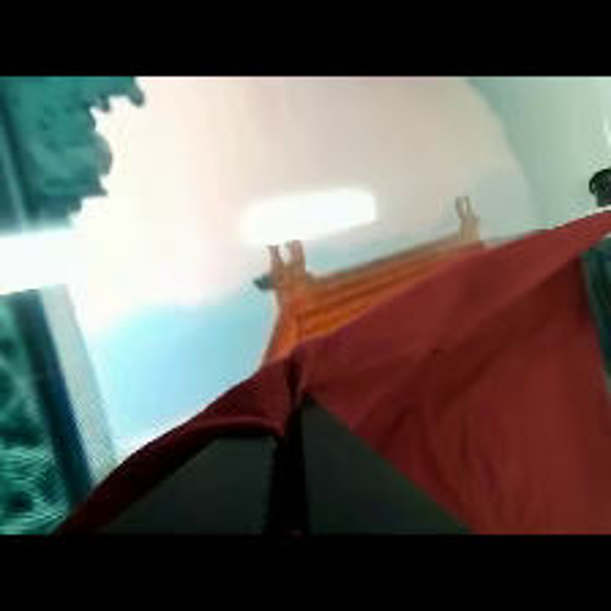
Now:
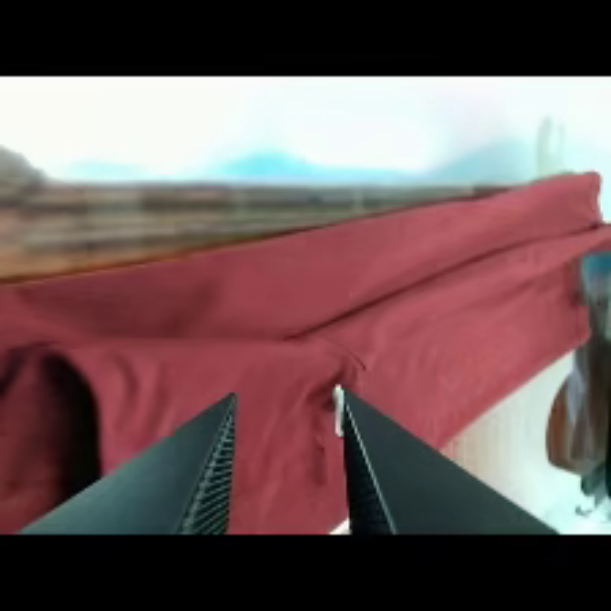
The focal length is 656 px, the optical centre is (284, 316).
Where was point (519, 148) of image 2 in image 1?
[508, 197]
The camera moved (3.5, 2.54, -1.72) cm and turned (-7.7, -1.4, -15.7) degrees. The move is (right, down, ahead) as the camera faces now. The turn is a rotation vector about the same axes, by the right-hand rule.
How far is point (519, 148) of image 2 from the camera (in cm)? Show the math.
Match in image 1: (508, 197)
Lens distortion: small
Without the rotation = (508, 197) rotated by (7.7, 1.4, 15.7) degrees = (569, 174)
Disparity in x = 569 - 519 = 50 px
Pixels from centre = 569 - 284 = 285 px
Depth = (focal length * move right - pixels from centre * move ahead) / disparity = (656 * 3.5 - 285 * (-1.72)) / 50 = (2296 - (-490.2)) / 50 = 2786.2 / 50 = 55.7 cm
